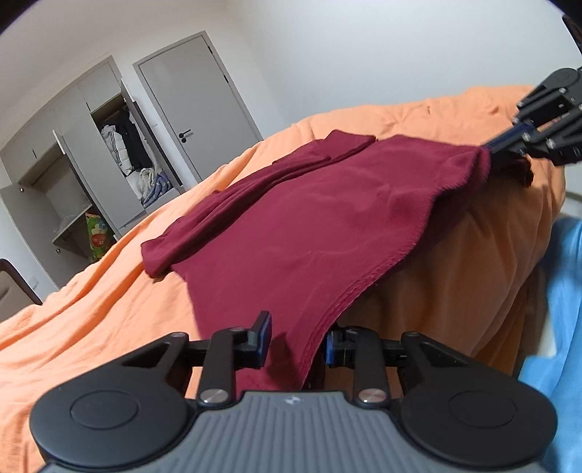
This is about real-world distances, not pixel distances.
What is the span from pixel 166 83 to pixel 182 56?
364mm

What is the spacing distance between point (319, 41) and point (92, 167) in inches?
98.96

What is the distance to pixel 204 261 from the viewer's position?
30.4cm

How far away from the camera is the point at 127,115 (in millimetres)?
2317

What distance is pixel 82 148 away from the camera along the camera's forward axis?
6.749 ft

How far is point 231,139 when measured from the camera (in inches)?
110.74

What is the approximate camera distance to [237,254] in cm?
27.6

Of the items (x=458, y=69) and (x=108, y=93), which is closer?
(x=458, y=69)

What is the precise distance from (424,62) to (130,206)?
292.6cm

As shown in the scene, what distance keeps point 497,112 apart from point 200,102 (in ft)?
9.544

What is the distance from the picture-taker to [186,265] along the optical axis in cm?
32.5

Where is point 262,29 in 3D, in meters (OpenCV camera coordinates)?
(-0.317, -2.130, 2.032)

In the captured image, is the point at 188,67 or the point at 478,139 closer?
the point at 478,139

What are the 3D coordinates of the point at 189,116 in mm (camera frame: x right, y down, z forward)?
(-1133, -1386, 2529)

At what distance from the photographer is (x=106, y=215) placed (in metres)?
2.240

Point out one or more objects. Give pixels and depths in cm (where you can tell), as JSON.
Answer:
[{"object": "dark red shirt", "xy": [298, 225], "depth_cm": 26.1}, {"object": "orange bedcover", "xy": [90, 291]}]

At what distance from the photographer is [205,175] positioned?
9.219 ft

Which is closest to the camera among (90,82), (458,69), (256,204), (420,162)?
(420,162)
